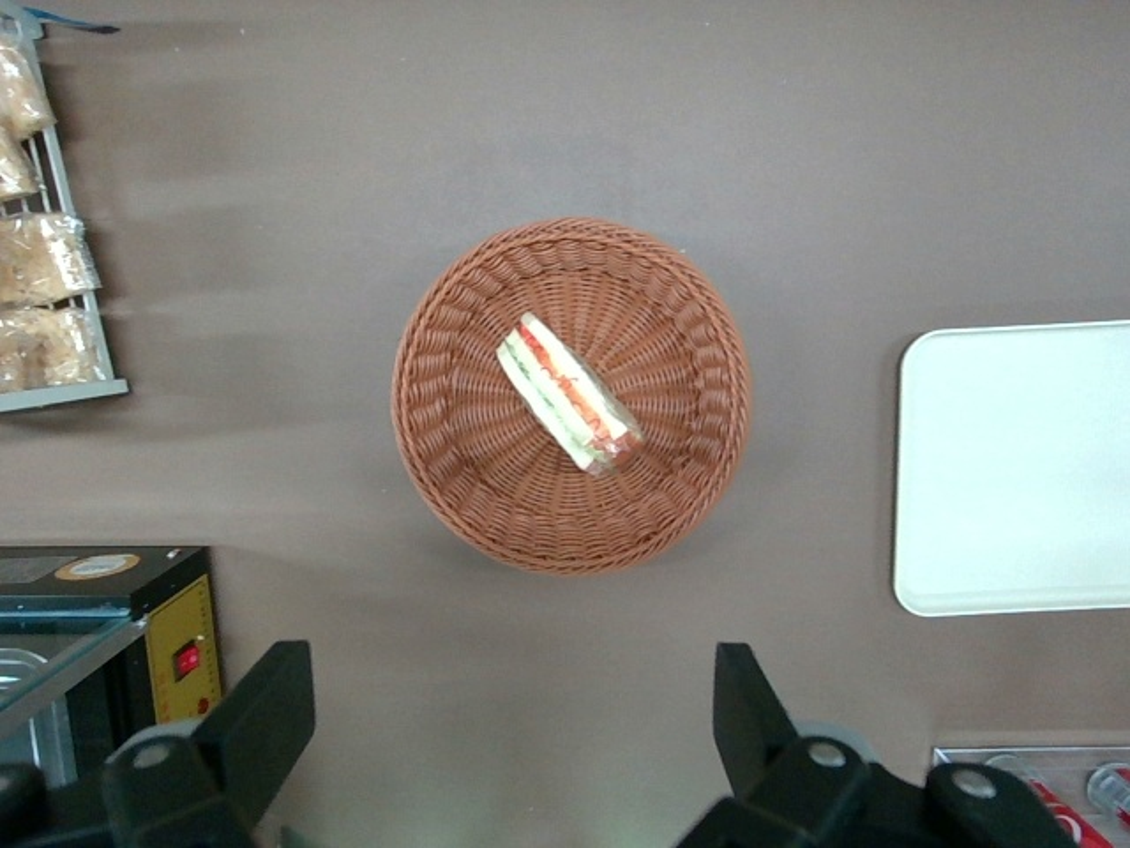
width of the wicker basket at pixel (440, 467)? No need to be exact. 0.29 meters
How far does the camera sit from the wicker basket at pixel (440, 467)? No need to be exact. 0.59 meters
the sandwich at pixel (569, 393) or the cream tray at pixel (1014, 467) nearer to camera the sandwich
